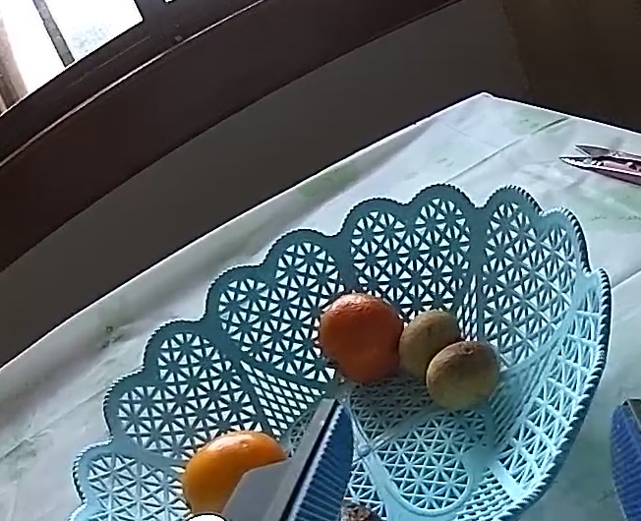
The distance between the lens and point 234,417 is 28 cm.
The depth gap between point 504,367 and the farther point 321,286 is 8 cm.
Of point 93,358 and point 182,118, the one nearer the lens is point 93,358.
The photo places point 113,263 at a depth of 79 cm.
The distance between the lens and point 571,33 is 76 cm.
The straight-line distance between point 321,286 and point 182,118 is 53 cm.
